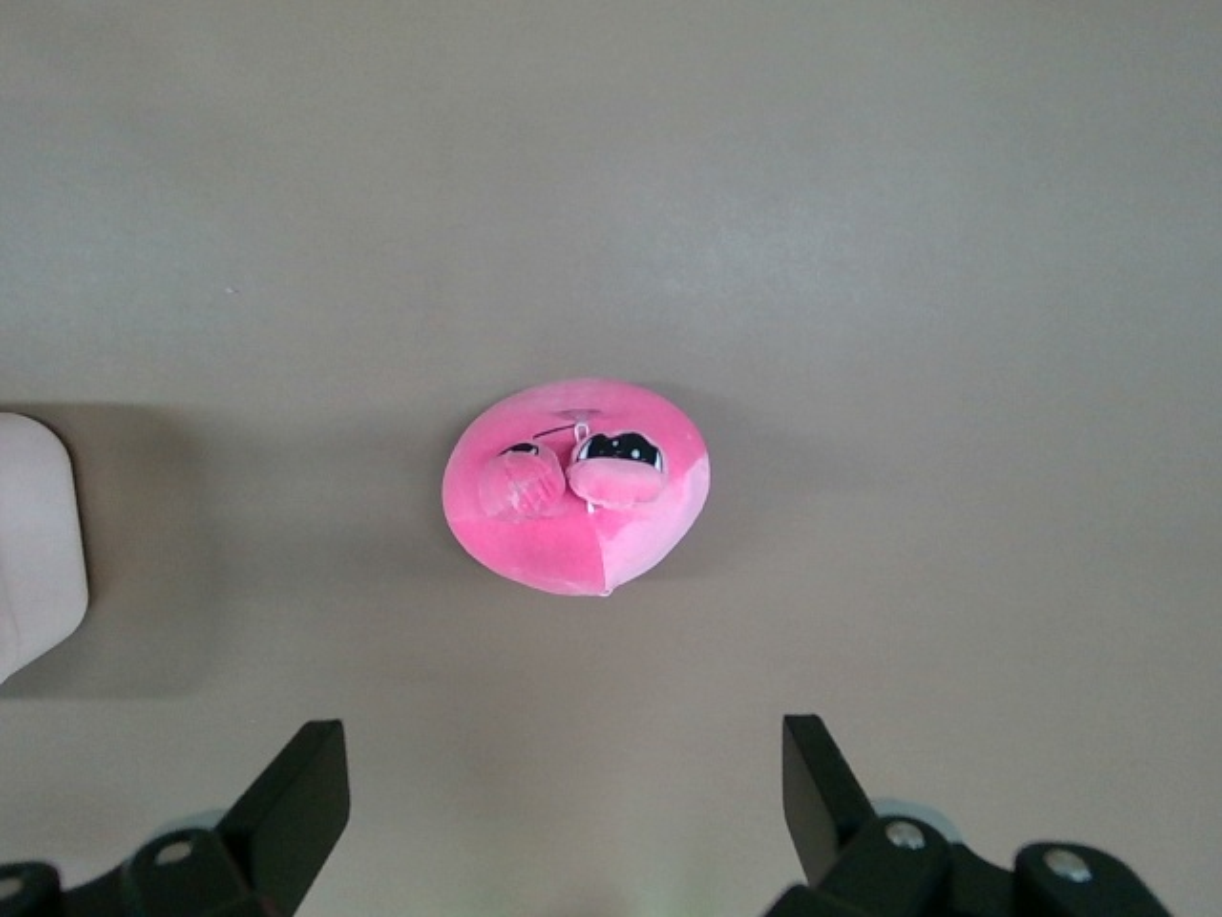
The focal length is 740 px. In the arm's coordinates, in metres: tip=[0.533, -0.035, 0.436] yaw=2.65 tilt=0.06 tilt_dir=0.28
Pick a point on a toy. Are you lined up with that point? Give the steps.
Toy: at (575, 486)
Where the gripper would land: (611, 496)
Gap right in the picture ≈ -0.021 m
Gap up in the picture ≈ 0.005 m
Picture right, in the arm's axes = (cos(yaw), sin(yaw)) = (cos(2.65), sin(2.65)) = (-0.882, 0.472)
Picture up, in the arm's axes = (-sin(yaw), cos(yaw)) = (-0.472, -0.882)
Move = gap right * picture right + gap up * picture up = -0.021 * (-0.882, 0.472) + 0.005 * (-0.472, -0.882) = (0.016, -0.014) m
Target = tip + move = (0.533, -0.035) + (0.016, -0.014) = (0.549, -0.049) m
Distance to move = sqrt(0.016^2 + (-0.014)^2) = 0.021 m
Lined up (within 0.02 m)? 0.021 >= 0.02, so no
